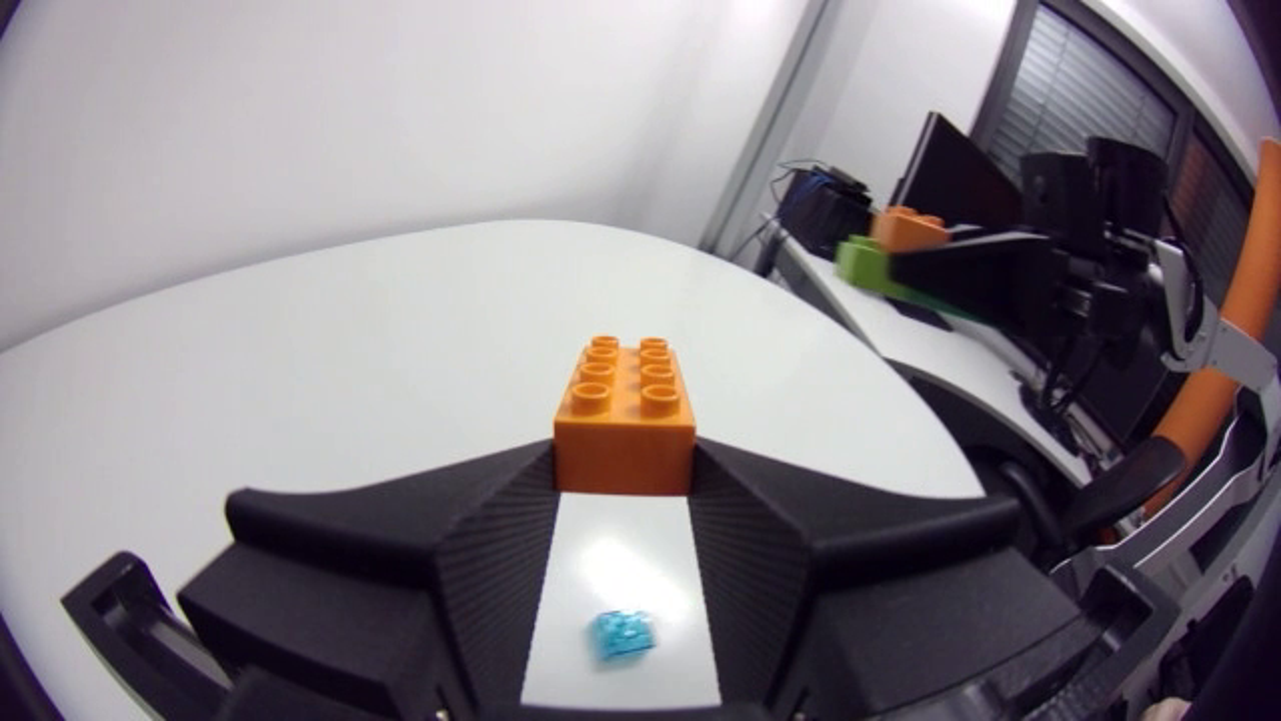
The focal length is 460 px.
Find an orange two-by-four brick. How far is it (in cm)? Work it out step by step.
Pixel: (625, 417)
Edges: (557, 415), (691, 415)
Span in pixels = 691 - 557 = 134 px
Actual span: about 3.1 cm
Depth = focal length * actual span / span in pixels = 460 * 3.1 / 134 = 10.6 cm
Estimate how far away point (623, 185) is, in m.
0.935
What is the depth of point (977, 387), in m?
0.912
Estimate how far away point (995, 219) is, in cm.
93.0
